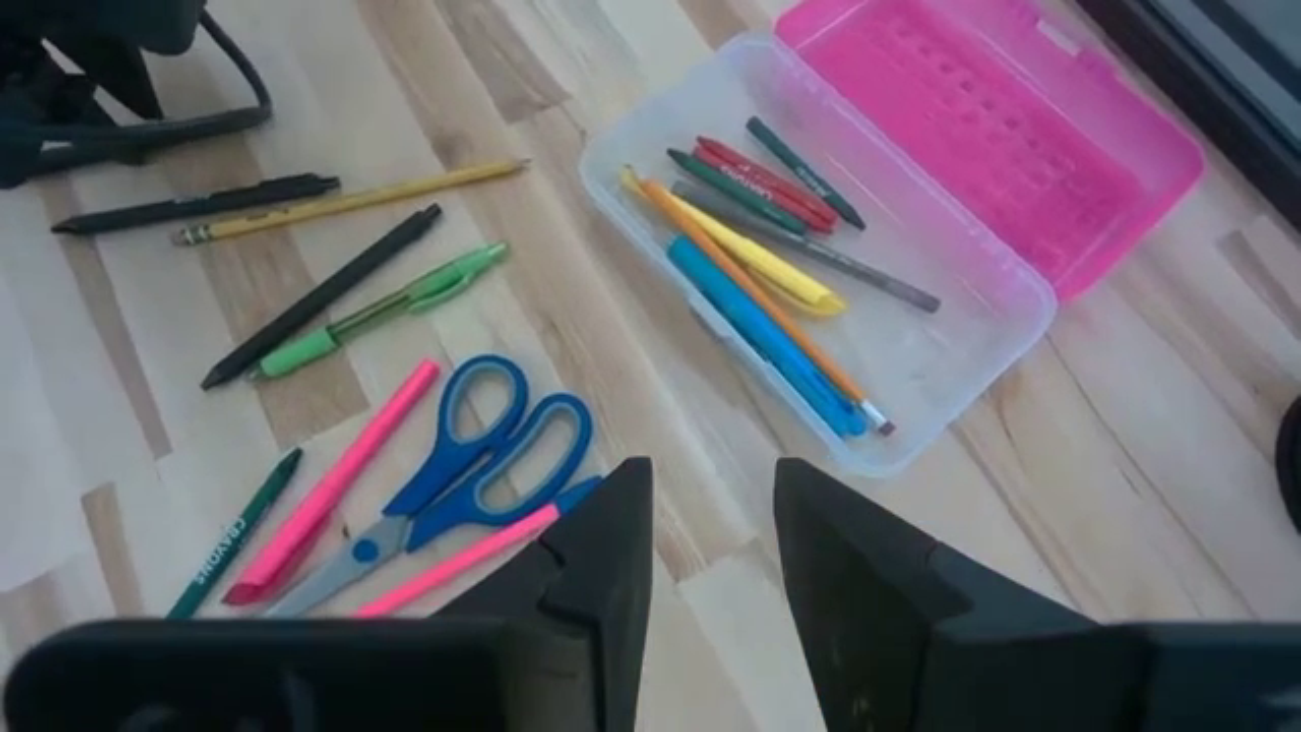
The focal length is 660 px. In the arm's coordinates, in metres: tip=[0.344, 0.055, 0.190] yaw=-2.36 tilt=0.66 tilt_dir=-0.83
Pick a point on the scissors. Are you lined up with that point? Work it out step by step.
Scissors: pixel (436, 505)
Going straight down, the gripper lands at: (662, 542)
Offset right in the picture ~ -0.103 m
Offset up in the picture ~ 0.017 m
Picture right, in the arm's axes = (cos(yaw), sin(yaw)) = (cos(-2.36), sin(-2.36)) = (-0.710, -0.704)
Picture up, in the arm's axes = (-sin(yaw), cos(yaw)) = (0.704, -0.710)
Move = offset right * picture right + offset up * picture up = -0.103 * (-0.710, -0.704) + 0.017 * (0.704, -0.710) = (0.085, 0.060) m
Goal = tip + move = (0.344, 0.055) + (0.085, 0.060) = (0.429, 0.115) m
Length of the move = sqrt(0.085**2 + 0.060**2) = 0.104 m
Lined up (within 0.02 m)? 0.104 >= 0.02, so no
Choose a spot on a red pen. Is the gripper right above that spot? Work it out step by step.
Red pen: pixel (706, 143)
Going straight down, the gripper lands at: (662, 542)
Offset right in the picture ~ 0.025 m
Offset up in the picture ~ 0.213 m
Picture right, in the arm's axes = (cos(yaw), sin(yaw)) = (cos(-2.36), sin(-2.36)) = (-0.710, -0.704)
Picture up, in the arm's axes = (-sin(yaw), cos(yaw)) = (0.704, -0.710)
Move = offset right * picture right + offset up * picture up = 0.025 * (-0.710, -0.704) + 0.213 * (0.704, -0.710) = (0.132, -0.169) m
Goal = tip + move = (0.344, 0.055) + (0.132, -0.169) = (0.476, -0.114) m
Length of the move = sqrt(0.132**2 + (-0.169)**2) = 0.214 m
Lined up (within 0.02 m)? 0.214 >= 0.02, so no
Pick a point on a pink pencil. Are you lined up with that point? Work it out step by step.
Pink pencil: pixel (281, 556)
Going straight down, the gripper lands at: (662, 542)
Offset right in the picture ~ -0.170 m
Offset up in the picture ~ -0.006 m
Picture right, in the arm's axes = (cos(yaw), sin(yaw)) = (cos(-2.36), sin(-2.36)) = (-0.710, -0.704)
Picture up, in the arm's axes = (-sin(yaw), cos(yaw)) = (0.704, -0.710)
Move = offset right * picture right + offset up * picture up = -0.170 * (-0.710, -0.704) + (-0.006) * (0.704, -0.710) = (0.116, 0.124) m
Goal = tip + move = (0.344, 0.055) + (0.116, 0.124) = (0.460, 0.179) m
Length of the move = sqrt(0.116**2 + 0.124**2) = 0.170 m
Lined up (within 0.02 m)? 0.170 >= 0.02, so no
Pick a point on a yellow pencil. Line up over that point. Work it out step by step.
Yellow pencil: pixel (196, 234)
Going straight down, the gripper lands at: (662, 542)
Offset right in the picture ~ -0.243 m
Offset up in the picture ~ 0.155 m
Picture right, in the arm's axes = (cos(yaw), sin(yaw)) = (cos(-2.36), sin(-2.36)) = (-0.710, -0.704)
Picture up, in the arm's axes = (-sin(yaw), cos(yaw)) = (0.704, -0.710)
Move = offset right * picture right + offset up * picture up = -0.243 * (-0.710, -0.704) + 0.155 * (0.704, -0.710) = (0.282, 0.061) m
Goal = tip + move = (0.344, 0.055) + (0.282, 0.061) = (0.626, 0.116) m
Length of the move = sqrt(0.282**2 + 0.061**2) = 0.289 m
Lined up already (within 0.02 m)? 0.289 >= 0.02, so no
